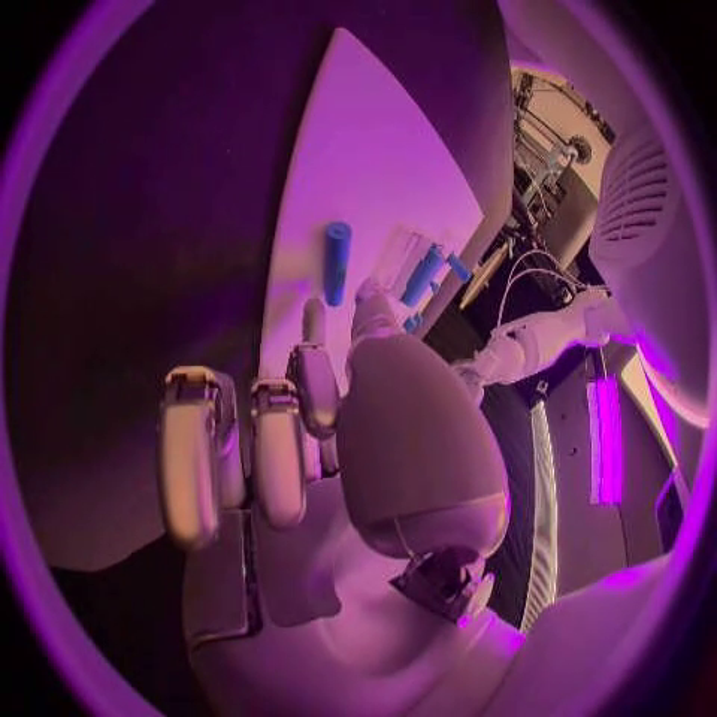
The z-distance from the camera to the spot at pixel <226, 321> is 0.102 m.
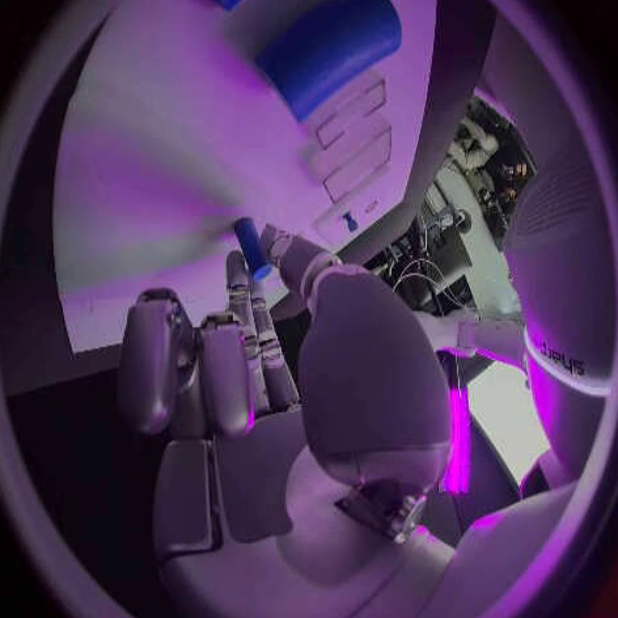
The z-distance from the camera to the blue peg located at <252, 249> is 0.115 m.
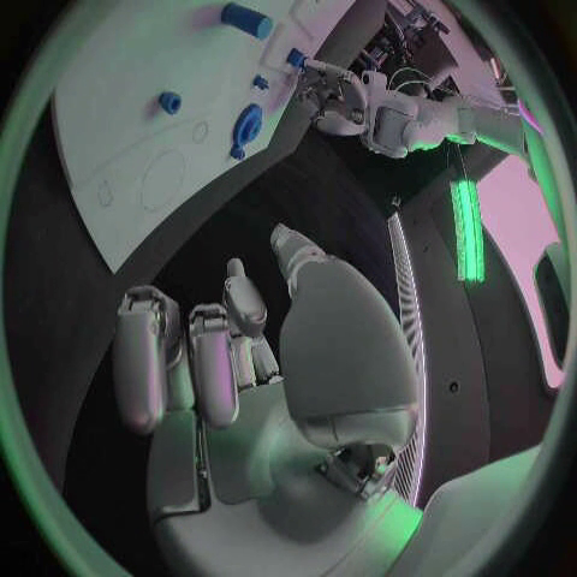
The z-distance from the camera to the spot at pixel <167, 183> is 0.150 m.
